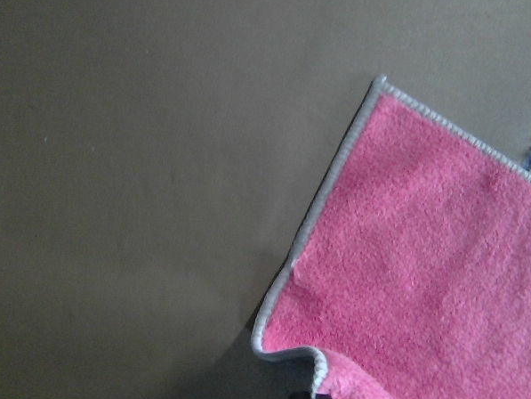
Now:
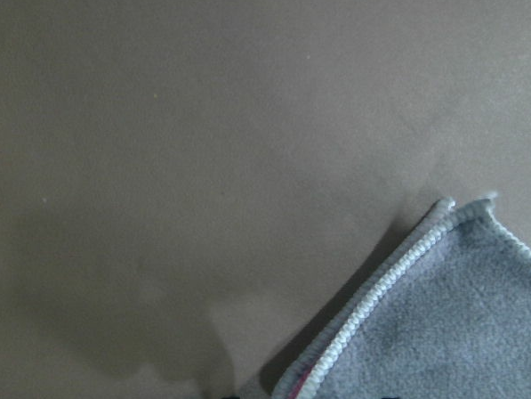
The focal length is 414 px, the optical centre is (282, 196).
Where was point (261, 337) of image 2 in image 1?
[274, 208]
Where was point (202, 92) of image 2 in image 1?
[178, 39]
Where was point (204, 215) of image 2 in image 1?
[207, 131]
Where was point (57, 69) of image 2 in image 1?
[70, 51]
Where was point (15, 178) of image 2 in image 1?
[67, 138]
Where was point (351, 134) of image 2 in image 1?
[298, 41]
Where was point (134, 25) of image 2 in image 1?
[114, 2]
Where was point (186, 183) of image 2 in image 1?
[187, 111]
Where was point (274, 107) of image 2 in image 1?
[234, 36]
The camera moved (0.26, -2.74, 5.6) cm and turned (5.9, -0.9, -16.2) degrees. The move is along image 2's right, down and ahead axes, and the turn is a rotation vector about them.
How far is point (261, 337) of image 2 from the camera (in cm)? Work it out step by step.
Same point in image 1: (274, 208)
Lens distortion: small
With the camera's turn undone = (274, 208) rotated by (-5.9, 0.9, 16.2) degrees = (271, 249)
Shift in y = 249 - 337 = -88 px
Pixels from centre = 249 - 196 = 53 px
Depth = (focal length × move down - pixels from centre × move ahead) / shift = (414 × (-2.74) - 53 × 5.6) / (-88) = (-1134.36 - 296.8) / (-88) = -1431.16 / (-88) = 16.3 cm
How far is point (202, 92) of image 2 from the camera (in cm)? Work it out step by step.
Same point in image 1: (178, 39)
Lens distortion: small
With the camera's turn undone = (178, 39) rotated by (-5.9, 0.9, 16.2) degrees = (229, 65)
Shift in x = 229 - 202 = 27 px
Pixels from centre = 229 - 282 = -53 px
Depth = (focal length × move right - pixels from centre × move ahead) / shift = (414 × 0.26 - (-53) × 5.6) / 27 = (107.64 - (-296.8)) / 27 = 404.44 / 27 = 15.0 cm
